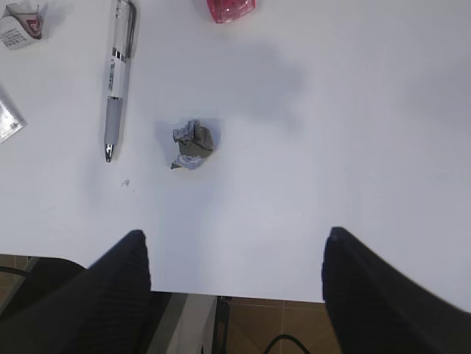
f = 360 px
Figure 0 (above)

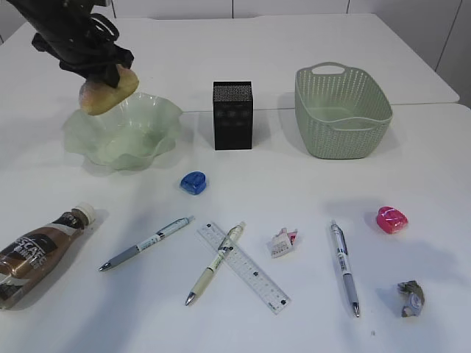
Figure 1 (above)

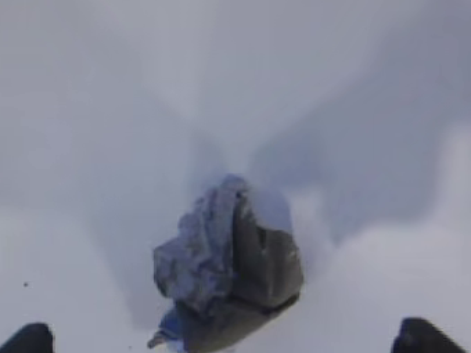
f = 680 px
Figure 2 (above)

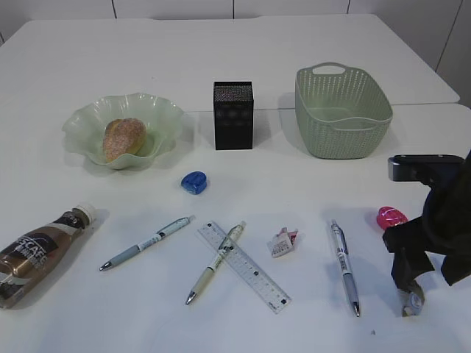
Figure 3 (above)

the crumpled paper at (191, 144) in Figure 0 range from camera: 290 millimeters
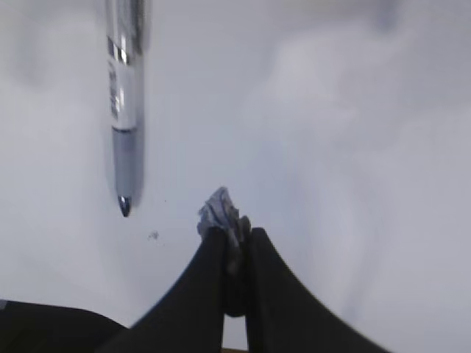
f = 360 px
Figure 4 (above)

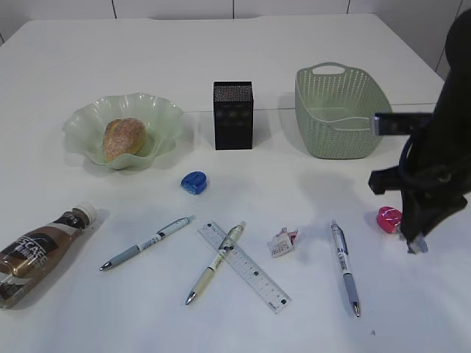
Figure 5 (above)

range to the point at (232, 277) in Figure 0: 328 millimeters
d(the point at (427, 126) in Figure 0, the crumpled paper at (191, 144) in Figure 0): 200 millimeters
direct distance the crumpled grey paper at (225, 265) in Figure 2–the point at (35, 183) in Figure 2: 52 millimeters
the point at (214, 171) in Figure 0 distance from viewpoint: 319 millimeters
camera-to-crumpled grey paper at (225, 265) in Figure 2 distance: 143 millimeters
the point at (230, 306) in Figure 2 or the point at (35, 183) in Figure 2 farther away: the point at (35, 183) in Figure 2
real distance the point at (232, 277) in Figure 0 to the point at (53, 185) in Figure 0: 181 millimeters
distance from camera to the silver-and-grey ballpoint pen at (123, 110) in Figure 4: 176 millimeters
